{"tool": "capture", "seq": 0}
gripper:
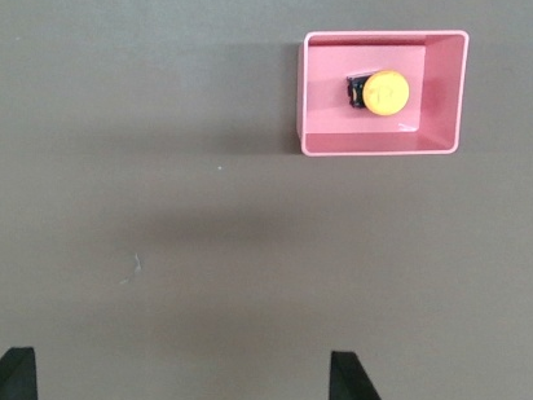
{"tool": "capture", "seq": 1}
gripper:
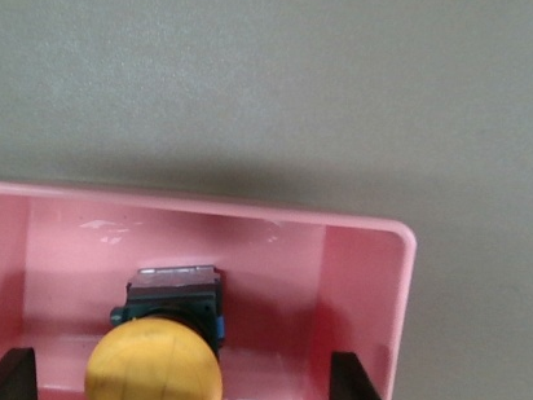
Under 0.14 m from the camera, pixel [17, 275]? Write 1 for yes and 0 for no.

0

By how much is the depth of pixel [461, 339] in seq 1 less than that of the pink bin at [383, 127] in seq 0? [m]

0.293 m

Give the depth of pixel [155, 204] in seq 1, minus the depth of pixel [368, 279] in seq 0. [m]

-0.431 m

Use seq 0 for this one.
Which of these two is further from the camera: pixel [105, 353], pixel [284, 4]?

pixel [105, 353]

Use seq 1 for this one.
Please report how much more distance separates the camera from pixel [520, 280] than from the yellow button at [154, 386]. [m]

0.103 m

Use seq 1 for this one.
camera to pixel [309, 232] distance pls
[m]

0.219 m

